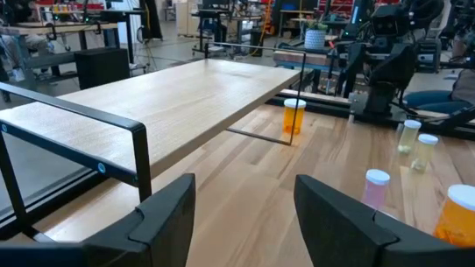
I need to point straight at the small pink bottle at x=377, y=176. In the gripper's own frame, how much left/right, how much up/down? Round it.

0.18 m right, 0.11 m down

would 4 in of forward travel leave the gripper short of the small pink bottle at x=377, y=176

Yes

